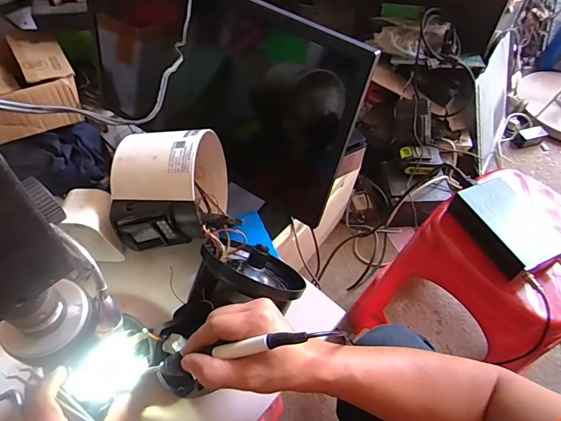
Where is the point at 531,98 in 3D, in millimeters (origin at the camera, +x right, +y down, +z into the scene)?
(1110, -493, 1717)

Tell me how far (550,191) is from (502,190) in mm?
103

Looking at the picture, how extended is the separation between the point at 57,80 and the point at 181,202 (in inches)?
23.42

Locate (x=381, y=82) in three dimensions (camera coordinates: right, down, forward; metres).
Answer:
(0.298, -0.376, 1.154)

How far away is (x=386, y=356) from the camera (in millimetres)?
414

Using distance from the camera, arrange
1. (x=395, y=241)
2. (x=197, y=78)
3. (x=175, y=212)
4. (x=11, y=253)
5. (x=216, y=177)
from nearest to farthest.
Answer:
(x=11, y=253) < (x=175, y=212) < (x=216, y=177) < (x=395, y=241) < (x=197, y=78)

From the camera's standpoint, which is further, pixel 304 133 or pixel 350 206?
pixel 350 206

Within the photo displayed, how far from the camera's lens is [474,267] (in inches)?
23.89

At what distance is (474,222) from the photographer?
0.62 meters

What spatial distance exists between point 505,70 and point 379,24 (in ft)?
1.58

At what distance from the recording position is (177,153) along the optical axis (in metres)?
0.46

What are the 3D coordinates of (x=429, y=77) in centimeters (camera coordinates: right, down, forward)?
(43.9, -39.1, 114.8)

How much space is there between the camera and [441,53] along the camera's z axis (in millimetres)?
1173

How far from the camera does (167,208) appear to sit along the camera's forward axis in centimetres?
46.0

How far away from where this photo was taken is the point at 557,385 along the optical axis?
91.3 centimetres

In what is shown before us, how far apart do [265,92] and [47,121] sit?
0.50m

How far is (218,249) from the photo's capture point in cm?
49.1

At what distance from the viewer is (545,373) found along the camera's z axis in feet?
3.02

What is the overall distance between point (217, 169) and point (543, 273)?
525 mm

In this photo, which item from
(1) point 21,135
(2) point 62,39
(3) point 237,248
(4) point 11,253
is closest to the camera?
(4) point 11,253

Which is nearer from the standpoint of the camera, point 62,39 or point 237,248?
point 237,248

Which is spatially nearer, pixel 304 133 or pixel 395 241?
pixel 304 133

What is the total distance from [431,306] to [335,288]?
0.852 ft
